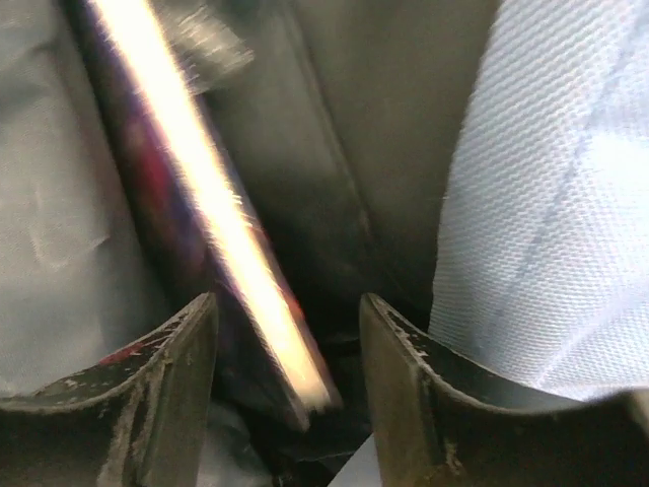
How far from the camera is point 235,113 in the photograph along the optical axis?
0.15m

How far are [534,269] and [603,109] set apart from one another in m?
0.04

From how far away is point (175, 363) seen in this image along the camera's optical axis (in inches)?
3.82

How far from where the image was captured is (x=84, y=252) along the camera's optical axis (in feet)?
0.49

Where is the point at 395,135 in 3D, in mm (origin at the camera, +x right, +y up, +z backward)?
(23, 35, -142)

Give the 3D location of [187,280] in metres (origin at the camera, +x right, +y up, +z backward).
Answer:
(-0.050, -0.014, -0.158)

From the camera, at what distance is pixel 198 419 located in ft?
0.40

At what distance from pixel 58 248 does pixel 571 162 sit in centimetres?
15.4

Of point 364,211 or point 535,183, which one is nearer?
point 535,183

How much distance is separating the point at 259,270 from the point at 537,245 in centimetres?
7.6

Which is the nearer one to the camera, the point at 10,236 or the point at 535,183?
the point at 535,183

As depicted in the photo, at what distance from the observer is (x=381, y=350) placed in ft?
0.39

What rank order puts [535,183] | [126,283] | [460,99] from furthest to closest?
[126,283]
[460,99]
[535,183]

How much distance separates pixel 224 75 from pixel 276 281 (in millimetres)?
69

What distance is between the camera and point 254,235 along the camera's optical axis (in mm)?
135

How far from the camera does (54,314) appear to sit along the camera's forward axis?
0.15m

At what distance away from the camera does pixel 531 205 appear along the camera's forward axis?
9.8 cm

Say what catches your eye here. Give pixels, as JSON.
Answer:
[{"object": "book", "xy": [175, 172]}]
